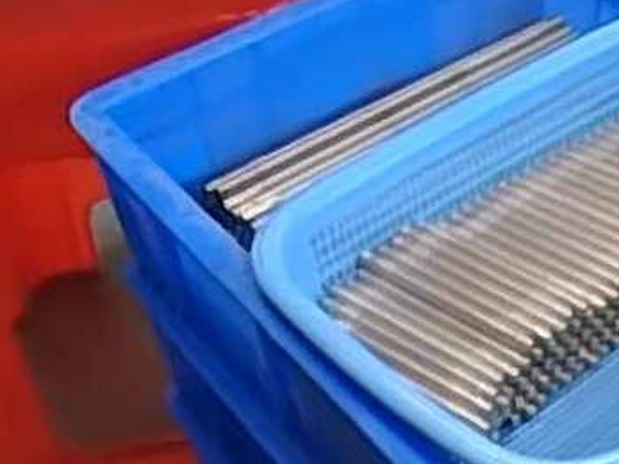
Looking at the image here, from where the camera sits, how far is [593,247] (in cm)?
54.6

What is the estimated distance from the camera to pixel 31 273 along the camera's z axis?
1181 millimetres

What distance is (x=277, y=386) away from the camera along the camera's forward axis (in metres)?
0.581

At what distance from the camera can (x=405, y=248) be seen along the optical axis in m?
0.547

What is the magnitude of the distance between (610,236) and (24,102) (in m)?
0.352

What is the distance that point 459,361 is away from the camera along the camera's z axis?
19.66 inches

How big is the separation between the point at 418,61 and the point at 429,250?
18.5 centimetres

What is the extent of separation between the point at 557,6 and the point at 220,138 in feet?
0.691

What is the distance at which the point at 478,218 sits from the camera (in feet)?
1.869

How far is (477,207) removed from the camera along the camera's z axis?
1.880ft

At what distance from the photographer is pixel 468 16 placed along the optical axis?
27.62 inches

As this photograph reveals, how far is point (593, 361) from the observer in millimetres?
527

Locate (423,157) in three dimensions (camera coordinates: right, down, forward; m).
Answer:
(0.052, -0.033, 0.562)

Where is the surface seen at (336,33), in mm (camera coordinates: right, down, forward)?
(15, -103, 661)

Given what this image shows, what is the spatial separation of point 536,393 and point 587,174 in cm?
13.5

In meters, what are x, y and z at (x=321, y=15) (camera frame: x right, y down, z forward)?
(0.008, -0.111, 0.653)

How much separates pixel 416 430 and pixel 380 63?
0.305 meters
